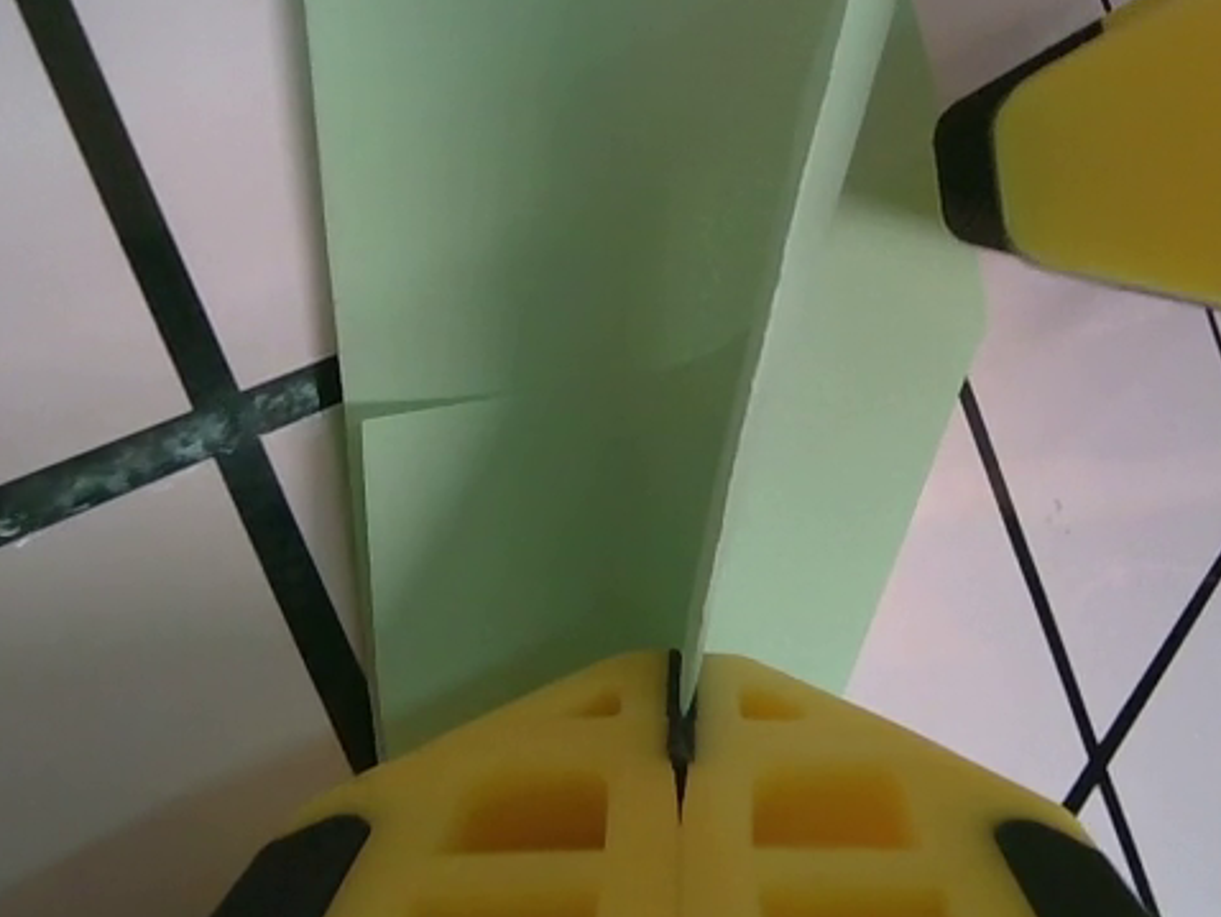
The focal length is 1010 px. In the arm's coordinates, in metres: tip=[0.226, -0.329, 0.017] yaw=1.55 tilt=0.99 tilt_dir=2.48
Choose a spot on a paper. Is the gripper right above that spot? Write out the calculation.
Paper: at (570, 103)
Spot straight below the gripper: (616, 700)
Offset right in the image ≈ -0.010 m
Offset up in the image ≈ 0.061 m
Image right, in the arm's axes = (cos(yaw), sin(yaw)) = (cos(1.55), sin(1.55)) = (0.021, 1.000)
Image up, in the arm's axes = (-sin(yaw), cos(yaw)) = (-1.000, 0.021)
Move = offset right · image right + offset up · image up = -0.010 · (0.021, 1.000) + 0.061 · (-1.000, 0.021) = (-0.061, -0.009) m
Goal = tip + move = (0.226, -0.329) + (-0.061, -0.009) = (0.165, -0.338) m
Length of the move = √((-0.061)² + (-0.009)²) = 0.062 m
Lined up (within 0.02 m)? 0.062 ≥ 0.02, so no
